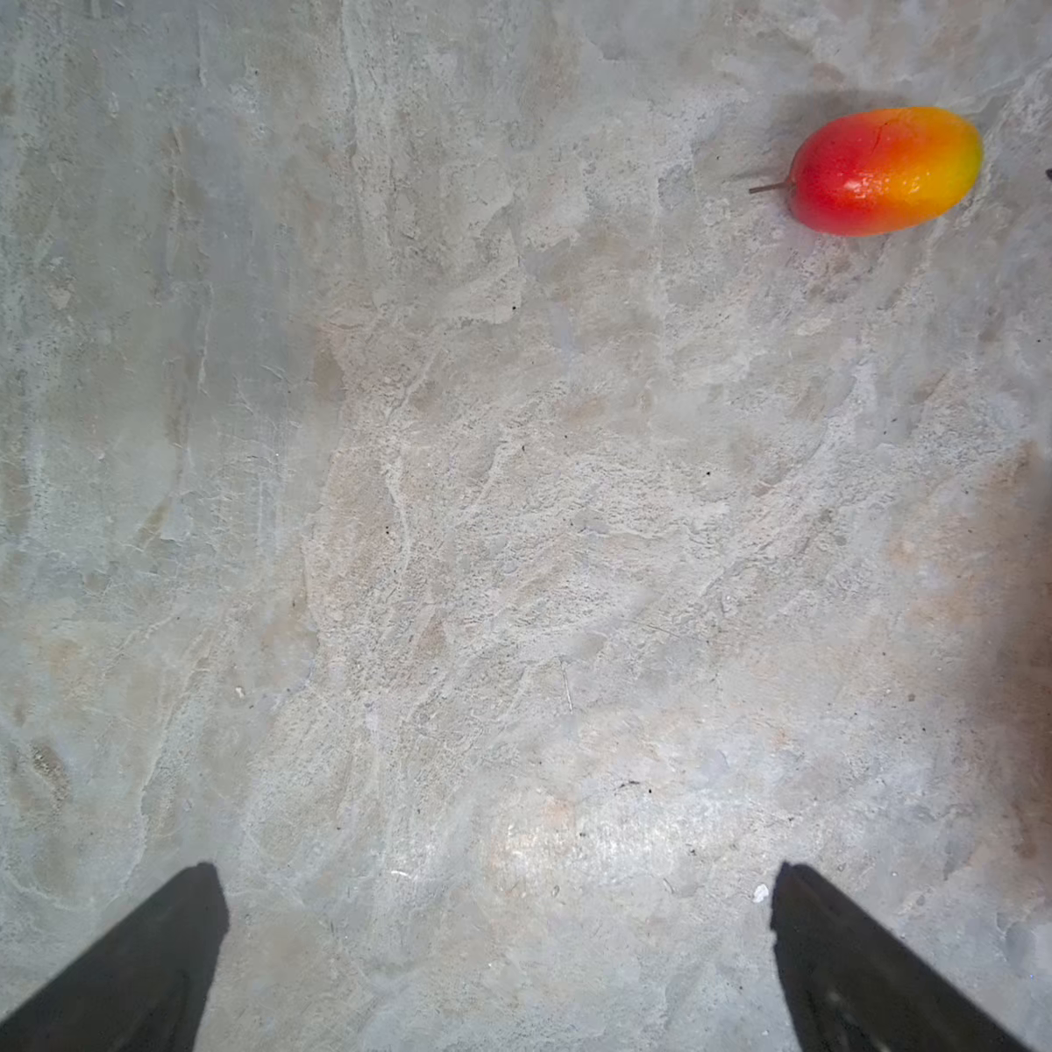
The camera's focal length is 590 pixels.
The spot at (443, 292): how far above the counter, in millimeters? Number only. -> 0
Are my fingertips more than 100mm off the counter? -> yep
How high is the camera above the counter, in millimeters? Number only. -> 274
